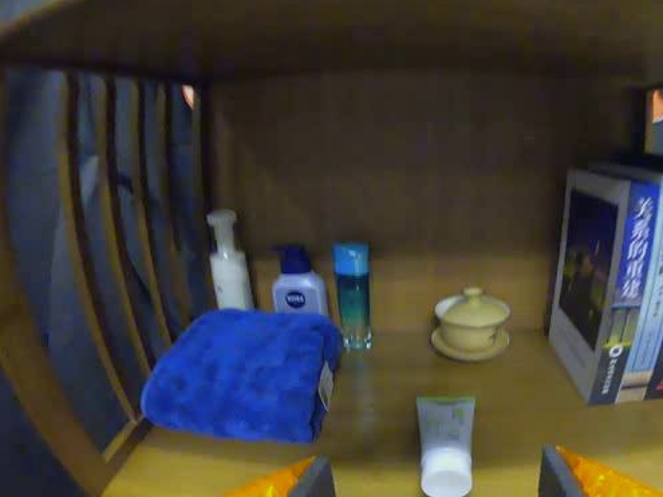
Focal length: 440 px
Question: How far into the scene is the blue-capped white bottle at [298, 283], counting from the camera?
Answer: approximately 53.9 centimeters

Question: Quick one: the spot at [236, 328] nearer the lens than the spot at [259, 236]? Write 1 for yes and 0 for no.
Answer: 1

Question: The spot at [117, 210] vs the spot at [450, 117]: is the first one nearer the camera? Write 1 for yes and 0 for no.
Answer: 1

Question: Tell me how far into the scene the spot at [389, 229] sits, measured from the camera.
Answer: approximately 55.4 centimeters

